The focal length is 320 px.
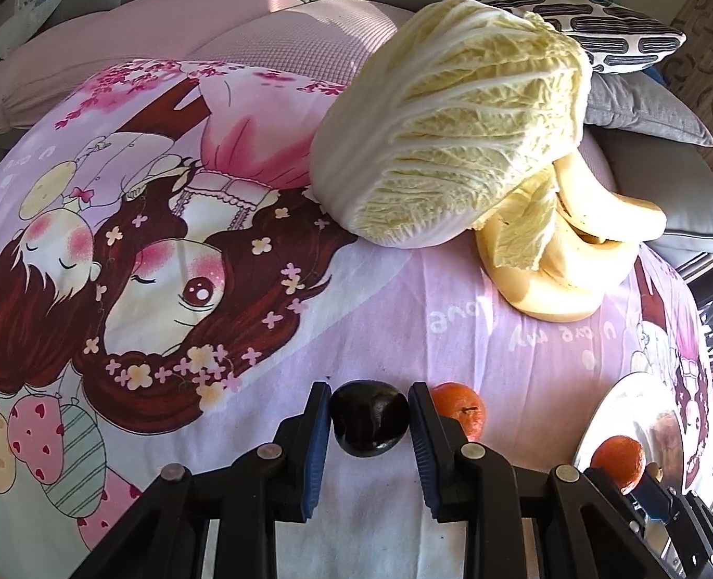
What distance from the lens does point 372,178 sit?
0.481ft

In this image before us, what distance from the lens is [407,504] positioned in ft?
0.485

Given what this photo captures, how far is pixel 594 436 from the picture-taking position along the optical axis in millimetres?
185

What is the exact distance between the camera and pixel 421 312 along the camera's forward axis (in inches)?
7.82

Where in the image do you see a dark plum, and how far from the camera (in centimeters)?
(368,417), 10.1 centimeters

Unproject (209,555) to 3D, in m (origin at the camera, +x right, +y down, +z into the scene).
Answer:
(-0.077, 0.133, 0.107)

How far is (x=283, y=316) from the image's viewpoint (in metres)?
0.182

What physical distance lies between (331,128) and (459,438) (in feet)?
0.496

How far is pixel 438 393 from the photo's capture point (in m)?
0.158

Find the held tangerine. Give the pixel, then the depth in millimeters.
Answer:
[619,461], 106 millimeters

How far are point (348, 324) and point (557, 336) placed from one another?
0.173 metres

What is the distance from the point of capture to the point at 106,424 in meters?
0.129

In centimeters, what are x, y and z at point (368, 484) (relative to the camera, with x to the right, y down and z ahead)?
(0.6, 10.5, 15.0)

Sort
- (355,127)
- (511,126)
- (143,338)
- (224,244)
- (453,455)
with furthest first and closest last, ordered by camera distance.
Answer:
(224,244)
(143,338)
(355,127)
(511,126)
(453,455)

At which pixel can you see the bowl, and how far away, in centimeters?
(623, 411), 19.9 centimeters

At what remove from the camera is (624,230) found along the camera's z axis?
17.2 cm

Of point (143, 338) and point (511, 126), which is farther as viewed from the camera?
point (143, 338)

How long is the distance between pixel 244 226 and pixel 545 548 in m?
0.220

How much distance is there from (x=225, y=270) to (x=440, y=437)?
0.514 ft

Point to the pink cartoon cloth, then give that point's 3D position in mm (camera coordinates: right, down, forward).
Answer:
(160,265), at (-125, -17, 176)

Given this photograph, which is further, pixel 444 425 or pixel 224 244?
pixel 224 244
